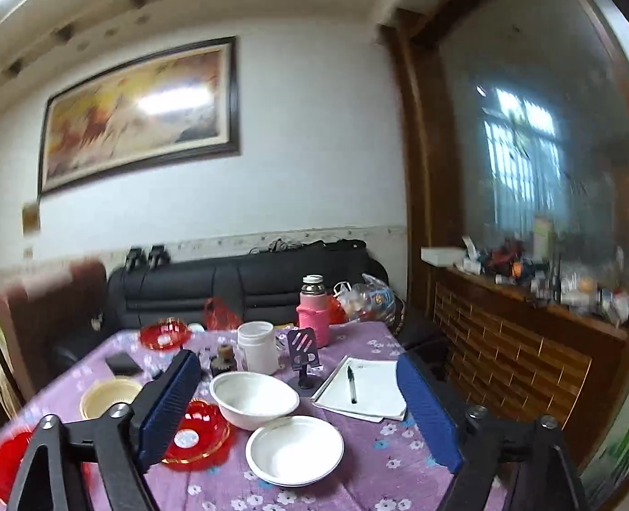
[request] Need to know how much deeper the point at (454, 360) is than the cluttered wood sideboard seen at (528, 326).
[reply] Roughly 15.9 in
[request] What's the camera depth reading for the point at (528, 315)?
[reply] Roughly 26.0 in
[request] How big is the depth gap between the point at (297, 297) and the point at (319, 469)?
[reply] Roughly 52.4 in
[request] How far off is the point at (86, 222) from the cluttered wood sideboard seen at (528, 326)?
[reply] Roughly 104.5 in
